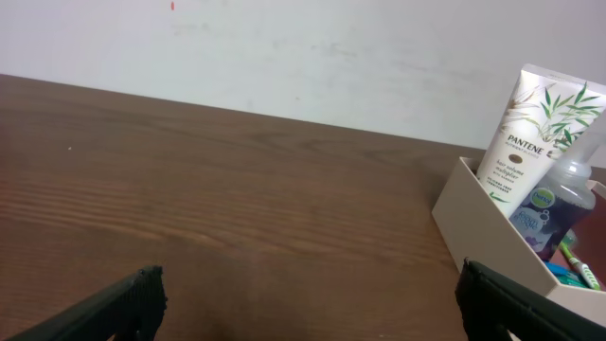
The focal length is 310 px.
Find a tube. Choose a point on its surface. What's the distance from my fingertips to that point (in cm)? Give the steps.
Where the fingertips would meet: at (302, 280), depth ≈ 9.5 cm
Tube: at (556, 104), depth ≈ 28.2 cm
Ahead = object depth - fingertip depth = 28.2 - 9.5 = 18.7 cm
Right of the fingertips ≈ 23.3 cm
Down from the fingertips ≈ -9.5 cm
Total distance = √(ahead² + right² + down²) = √(18.7² + 23.3² + (-9.5)²) = 31.4 cm
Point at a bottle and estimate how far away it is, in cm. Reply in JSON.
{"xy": [559, 203], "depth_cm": 33.2}
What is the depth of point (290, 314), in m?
0.265
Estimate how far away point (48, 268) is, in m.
0.261
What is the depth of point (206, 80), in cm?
57.2
